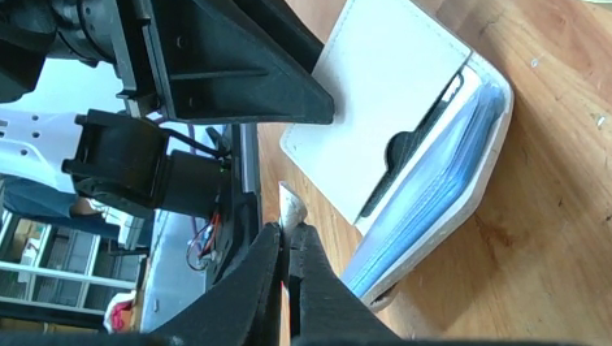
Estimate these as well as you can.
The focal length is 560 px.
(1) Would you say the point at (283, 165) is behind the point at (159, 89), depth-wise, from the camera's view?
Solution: Yep
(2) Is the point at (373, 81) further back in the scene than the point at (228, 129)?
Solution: Nope
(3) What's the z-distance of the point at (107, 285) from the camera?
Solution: 4.597 m
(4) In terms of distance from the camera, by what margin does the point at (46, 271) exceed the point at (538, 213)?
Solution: 4.286 m
